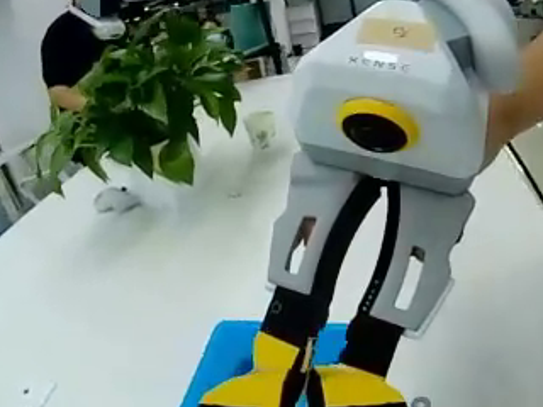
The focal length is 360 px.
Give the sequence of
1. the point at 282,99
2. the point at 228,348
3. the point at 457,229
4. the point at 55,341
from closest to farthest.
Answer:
the point at 457,229, the point at 228,348, the point at 55,341, the point at 282,99

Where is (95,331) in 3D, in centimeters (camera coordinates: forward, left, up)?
(40.0, 22.8, -16.2)

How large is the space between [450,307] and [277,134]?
0.645 meters

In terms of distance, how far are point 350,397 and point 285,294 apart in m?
0.069

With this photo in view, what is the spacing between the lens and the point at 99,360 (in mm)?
355

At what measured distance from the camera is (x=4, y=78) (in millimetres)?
2492

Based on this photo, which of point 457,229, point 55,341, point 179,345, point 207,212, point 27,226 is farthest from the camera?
point 27,226

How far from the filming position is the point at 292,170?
0.169 m

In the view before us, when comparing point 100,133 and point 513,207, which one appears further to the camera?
point 100,133

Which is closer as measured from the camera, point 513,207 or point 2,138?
point 513,207

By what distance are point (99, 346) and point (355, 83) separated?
41.7 centimetres

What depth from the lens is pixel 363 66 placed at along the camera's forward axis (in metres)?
0.099

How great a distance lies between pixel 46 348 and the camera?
385mm

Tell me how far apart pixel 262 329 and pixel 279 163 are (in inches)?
22.68

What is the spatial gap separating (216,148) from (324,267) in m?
0.773

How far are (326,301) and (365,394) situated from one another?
6.6cm

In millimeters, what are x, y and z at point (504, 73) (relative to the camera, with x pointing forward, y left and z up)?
(100, -80, 46)

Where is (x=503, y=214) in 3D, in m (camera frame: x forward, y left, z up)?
(0.402, -0.304, -0.014)

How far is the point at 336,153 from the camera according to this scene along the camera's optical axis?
14.3 centimetres

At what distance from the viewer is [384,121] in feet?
0.342

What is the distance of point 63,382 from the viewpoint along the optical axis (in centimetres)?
32.9

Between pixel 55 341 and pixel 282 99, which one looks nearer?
pixel 55 341

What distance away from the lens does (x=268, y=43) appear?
1.699m
